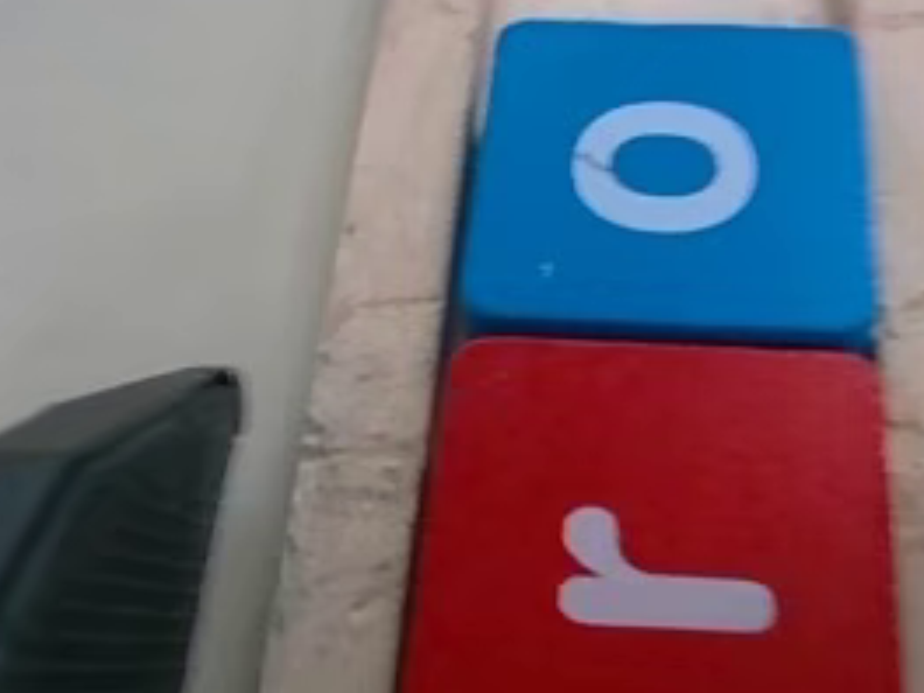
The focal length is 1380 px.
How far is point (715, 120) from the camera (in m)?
0.106
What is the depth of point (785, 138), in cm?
10.5
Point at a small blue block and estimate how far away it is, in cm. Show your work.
Pixel: (670, 173)
Edges: (475, 173), (867, 190)
Size in pixels = sqrt((867 - 475)^2 + (190 - 173)^2) = 392 px
True size ≈ 2.9 cm
Distance from the camera = focal length * true size / size in pixels = 1380 * 2.9 / 392 = 10.2 cm
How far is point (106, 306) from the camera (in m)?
0.112
